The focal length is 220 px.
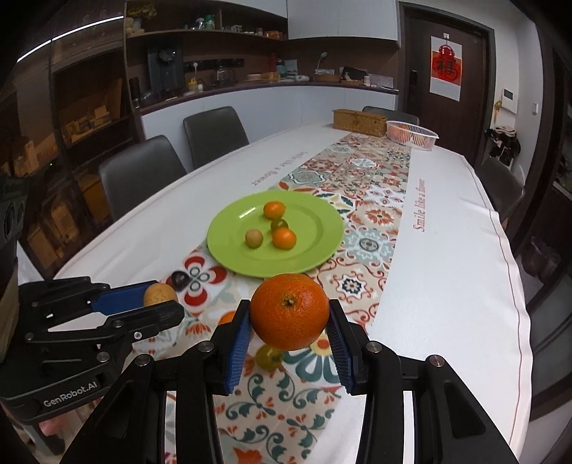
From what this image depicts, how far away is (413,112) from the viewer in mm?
1687

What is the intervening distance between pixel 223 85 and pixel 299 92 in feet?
2.37

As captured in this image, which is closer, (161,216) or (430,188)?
(161,216)

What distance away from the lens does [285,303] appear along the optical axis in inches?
3.81

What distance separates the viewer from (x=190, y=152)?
41.13 inches

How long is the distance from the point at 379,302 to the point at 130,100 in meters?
1.29

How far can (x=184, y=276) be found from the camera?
0.910 feet

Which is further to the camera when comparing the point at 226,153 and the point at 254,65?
the point at 254,65

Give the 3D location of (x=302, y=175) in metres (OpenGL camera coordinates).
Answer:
(0.034, 0.176, -0.535)

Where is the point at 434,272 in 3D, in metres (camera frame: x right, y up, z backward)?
(0.223, -0.041, -0.286)

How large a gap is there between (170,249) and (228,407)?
279 mm

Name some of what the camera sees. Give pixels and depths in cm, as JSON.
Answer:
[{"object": "yellow-green fruit", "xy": [269, 357], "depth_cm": 19.2}]

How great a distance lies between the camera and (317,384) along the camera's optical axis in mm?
188

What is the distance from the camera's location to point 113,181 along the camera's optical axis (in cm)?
66.8

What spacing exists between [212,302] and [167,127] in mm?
1041

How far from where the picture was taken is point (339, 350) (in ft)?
0.27

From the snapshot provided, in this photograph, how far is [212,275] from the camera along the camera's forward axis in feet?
0.99
